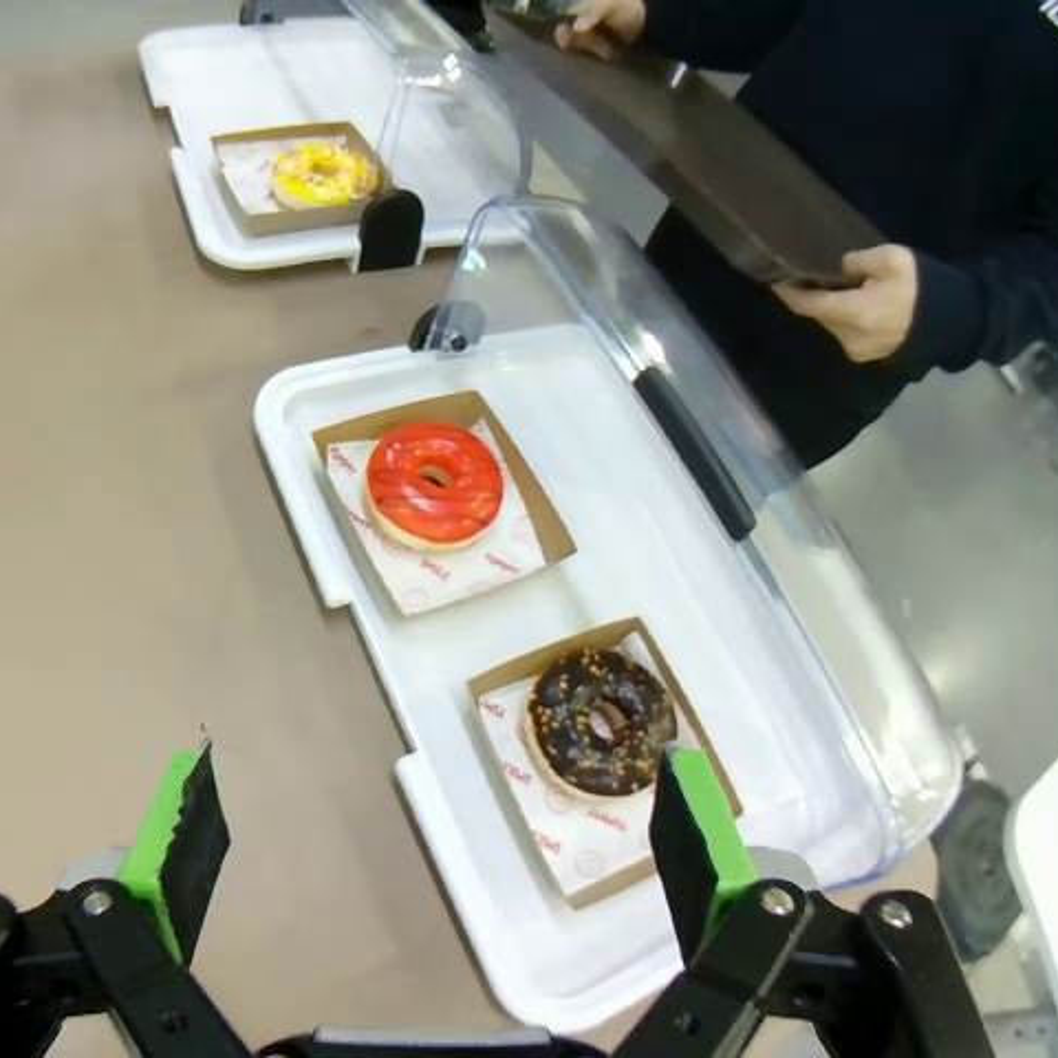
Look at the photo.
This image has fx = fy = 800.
Operator: Which has fewer pixel columns between it and the image's right edge: the chocolate donut @ column 598, row 721 or the yellow sprinkled donut @ column 314, row 175?
Robot: The chocolate donut
Operator: After turning the image 90 degrees counterclockwise, is the chocolate donut @ column 598, row 721 above or below the yellow sprinkled donut @ column 314, row 175?
Robot: Above
Operator: If your eyes travel up the frame, which of the red glazed donut @ column 430, row 474 or the chocolate donut @ column 598, row 721 is the final one they meet?
Robot: The red glazed donut
Operator: With only the camera's flash lighting them and equally reflective surfaces, which should I tell someone will look dimmer, the chocolate donut @ column 598, row 721 or the yellow sprinkled donut @ column 314, row 175?
Robot: The yellow sprinkled donut
